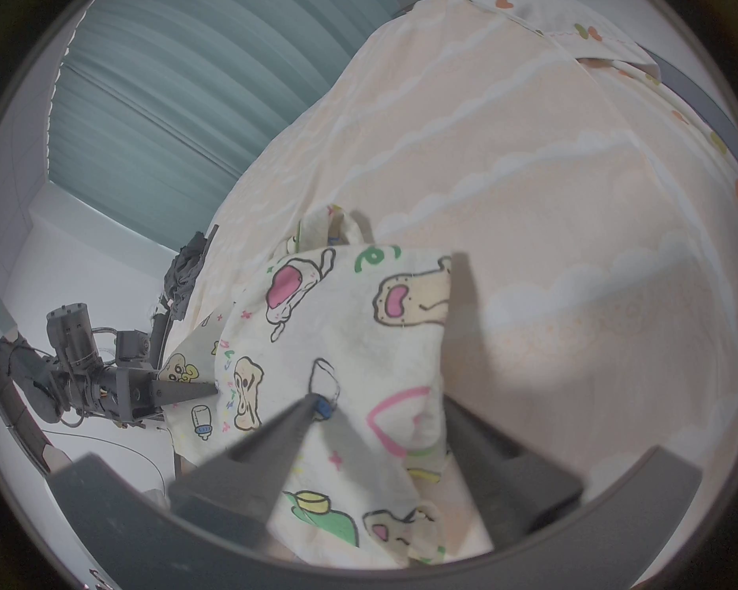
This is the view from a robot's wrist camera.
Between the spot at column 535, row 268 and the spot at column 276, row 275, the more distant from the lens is the spot at column 276, row 275.
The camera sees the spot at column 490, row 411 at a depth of 6.9cm.
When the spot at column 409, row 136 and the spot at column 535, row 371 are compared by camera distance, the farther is the spot at column 409, row 136.
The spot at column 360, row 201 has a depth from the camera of 16.2cm.
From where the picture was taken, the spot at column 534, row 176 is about 8.3cm away.
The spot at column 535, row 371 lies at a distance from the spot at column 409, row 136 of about 18.7cm.
